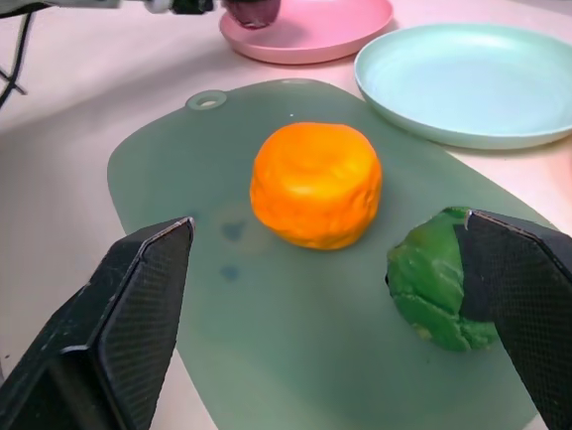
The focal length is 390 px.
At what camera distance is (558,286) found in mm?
66

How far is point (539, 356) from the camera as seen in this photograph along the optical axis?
72 millimetres

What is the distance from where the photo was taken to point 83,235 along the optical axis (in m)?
0.252

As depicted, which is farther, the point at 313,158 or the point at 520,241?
the point at 313,158

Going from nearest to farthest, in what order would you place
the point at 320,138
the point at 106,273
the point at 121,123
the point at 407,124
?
1. the point at 106,273
2. the point at 320,138
3. the point at 407,124
4. the point at 121,123

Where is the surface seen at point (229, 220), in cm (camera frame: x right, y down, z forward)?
(-3.5, 0.4, 24.6)

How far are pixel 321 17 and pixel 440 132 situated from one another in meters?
0.277

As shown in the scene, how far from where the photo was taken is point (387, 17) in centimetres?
42.1

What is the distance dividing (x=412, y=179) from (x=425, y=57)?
18.0cm

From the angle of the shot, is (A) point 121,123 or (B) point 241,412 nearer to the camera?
(B) point 241,412

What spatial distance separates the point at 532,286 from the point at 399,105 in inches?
10.62

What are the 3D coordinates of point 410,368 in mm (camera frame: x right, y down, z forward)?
(55, 68, 173)

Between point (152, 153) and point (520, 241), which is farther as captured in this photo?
point (152, 153)

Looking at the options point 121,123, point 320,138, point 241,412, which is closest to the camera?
point 241,412

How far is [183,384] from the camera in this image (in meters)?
0.179

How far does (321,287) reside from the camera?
207mm

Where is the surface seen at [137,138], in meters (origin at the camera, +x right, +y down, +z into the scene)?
(-0.122, -0.063, 0.322)

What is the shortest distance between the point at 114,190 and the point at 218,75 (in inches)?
6.86

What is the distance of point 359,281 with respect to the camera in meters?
0.207

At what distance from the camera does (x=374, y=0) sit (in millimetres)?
447

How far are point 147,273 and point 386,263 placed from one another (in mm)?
163

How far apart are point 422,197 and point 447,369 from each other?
109mm

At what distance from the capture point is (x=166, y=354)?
0.262 ft
